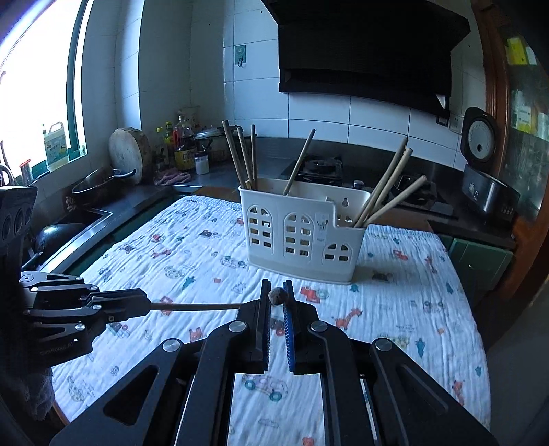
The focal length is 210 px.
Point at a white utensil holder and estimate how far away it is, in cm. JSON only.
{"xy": [300, 234], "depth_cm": 30.7}
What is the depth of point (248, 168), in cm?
32.7
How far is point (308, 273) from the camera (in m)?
0.341
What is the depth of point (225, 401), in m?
0.046
